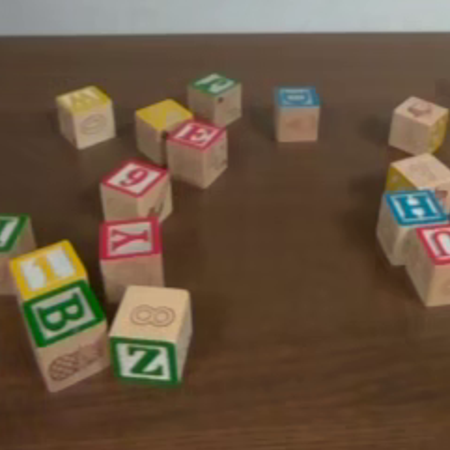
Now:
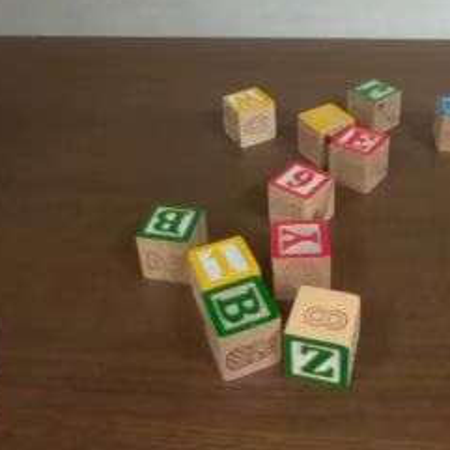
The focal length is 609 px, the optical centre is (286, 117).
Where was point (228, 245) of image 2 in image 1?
[54, 251]
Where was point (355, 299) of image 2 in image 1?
[184, 294]
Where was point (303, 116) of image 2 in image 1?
[140, 114]
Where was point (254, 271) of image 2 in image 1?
[80, 275]
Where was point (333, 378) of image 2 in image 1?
[163, 375]
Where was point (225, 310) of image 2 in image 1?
[46, 319]
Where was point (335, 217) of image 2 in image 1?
[173, 213]
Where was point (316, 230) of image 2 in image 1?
[147, 228]
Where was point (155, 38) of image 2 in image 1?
out of view
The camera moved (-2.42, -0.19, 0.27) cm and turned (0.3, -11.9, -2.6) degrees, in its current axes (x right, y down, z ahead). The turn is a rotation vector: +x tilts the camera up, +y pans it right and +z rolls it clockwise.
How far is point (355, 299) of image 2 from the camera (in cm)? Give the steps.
Match in image 1: (184, 294)
Lens distortion: small
With the camera's turn undone = (184, 294) rotated by (-0.3, 11.9, 2.6) degrees = (303, 293)
Disparity in x = 303 − 355 = -52 px
Pixels from centre = 303 − 286 = 17 px
Depth = (focal length × move right − pixels from centre × move ahead) / disparity = (609 × (-2.42) − 17 × 0.27) / (-52) = (-1473.78 − 4.59) / (-52) = -1478.37 / (-52) = 28.4 cm
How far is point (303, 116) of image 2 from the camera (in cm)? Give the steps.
Match in image 1: (140, 114)
Lens distortion: small
With the camera's turn undone = (140, 114) rotated by (-0.3, 11.9, 2.6) degrees = (269, 114)
Disparity in x = 269 − 303 = -34 px
Pixels from centre = 269 − 286 = -17 px
Depth = (focal length × move right − pixels from centre × move ahead) / disparity = (609 × (-2.42) − (-17) × 0.27) / (-34) = (-1473.78 − (-4.59)) / (-34) = -1469.19 / (-34) = 43.2 cm
